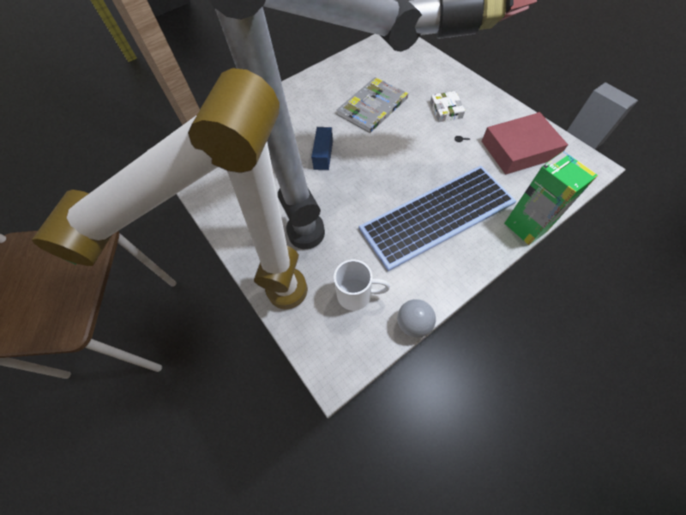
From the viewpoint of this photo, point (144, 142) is 2.05 meters away.
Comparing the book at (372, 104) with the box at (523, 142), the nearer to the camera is the box.
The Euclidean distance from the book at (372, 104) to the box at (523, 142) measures 0.42 meters.
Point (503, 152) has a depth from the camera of 0.86 meters.
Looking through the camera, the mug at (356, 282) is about 0.76 meters away.
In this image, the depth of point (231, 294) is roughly 1.58 meters.
